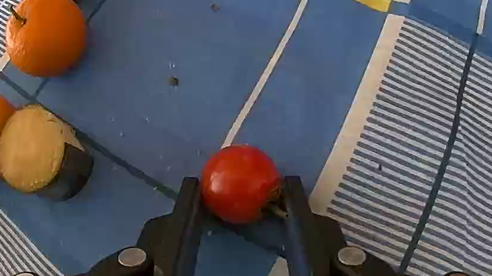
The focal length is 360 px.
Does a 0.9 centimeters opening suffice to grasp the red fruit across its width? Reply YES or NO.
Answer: NO
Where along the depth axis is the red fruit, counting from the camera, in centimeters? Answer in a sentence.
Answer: The distance from the camera to the red fruit is 10.7 centimeters.
